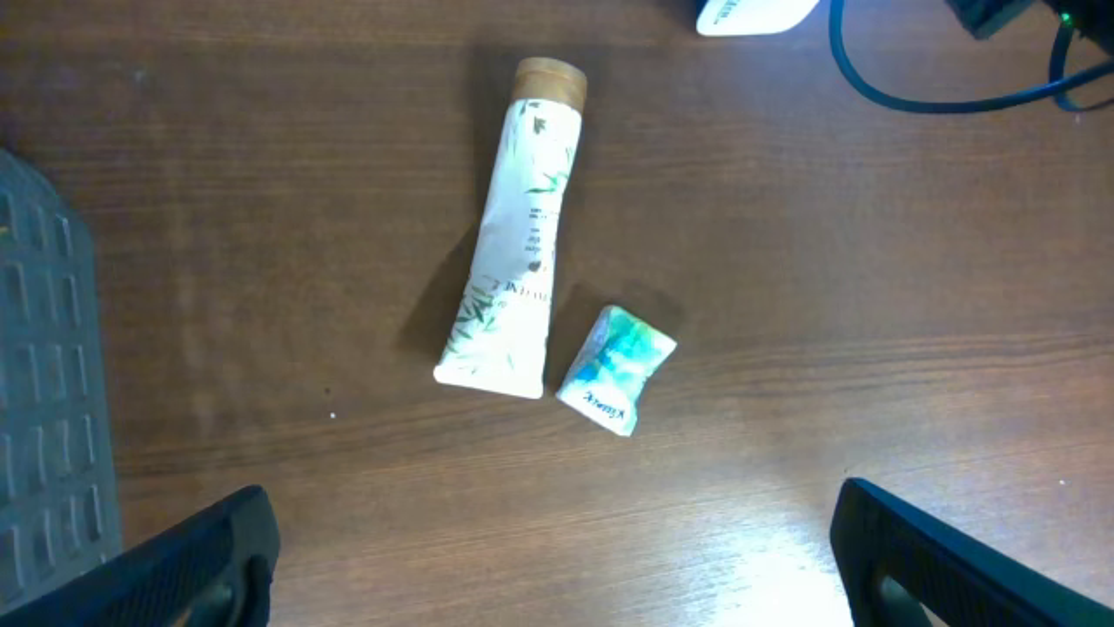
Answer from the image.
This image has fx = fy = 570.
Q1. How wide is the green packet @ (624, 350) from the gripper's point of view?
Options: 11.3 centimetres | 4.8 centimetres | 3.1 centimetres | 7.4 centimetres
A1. 4.8 centimetres

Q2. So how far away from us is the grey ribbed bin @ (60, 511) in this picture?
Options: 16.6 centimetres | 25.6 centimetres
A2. 25.6 centimetres

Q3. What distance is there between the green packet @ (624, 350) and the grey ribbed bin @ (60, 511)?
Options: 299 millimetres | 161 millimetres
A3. 299 millimetres

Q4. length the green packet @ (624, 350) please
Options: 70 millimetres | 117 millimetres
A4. 70 millimetres

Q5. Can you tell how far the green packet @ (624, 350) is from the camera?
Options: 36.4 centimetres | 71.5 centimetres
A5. 36.4 centimetres

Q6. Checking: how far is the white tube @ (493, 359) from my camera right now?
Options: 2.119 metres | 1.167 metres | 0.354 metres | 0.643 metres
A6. 0.354 metres

